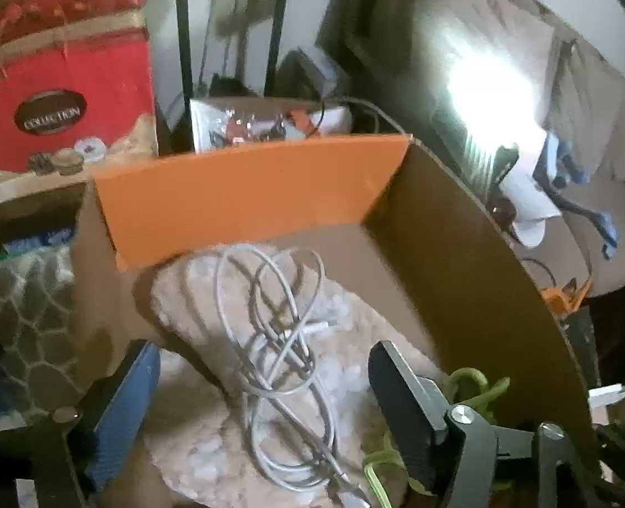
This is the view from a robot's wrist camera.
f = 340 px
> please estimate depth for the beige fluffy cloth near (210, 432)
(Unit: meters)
0.150 m, roughly.
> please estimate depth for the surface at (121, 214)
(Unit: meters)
0.186 m, roughly.
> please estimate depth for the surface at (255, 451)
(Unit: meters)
0.149 m, roughly.
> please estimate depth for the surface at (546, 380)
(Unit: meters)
0.185 m, roughly.
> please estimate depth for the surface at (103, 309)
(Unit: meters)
0.153 m, roughly.
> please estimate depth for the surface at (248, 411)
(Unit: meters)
0.158 m, roughly.
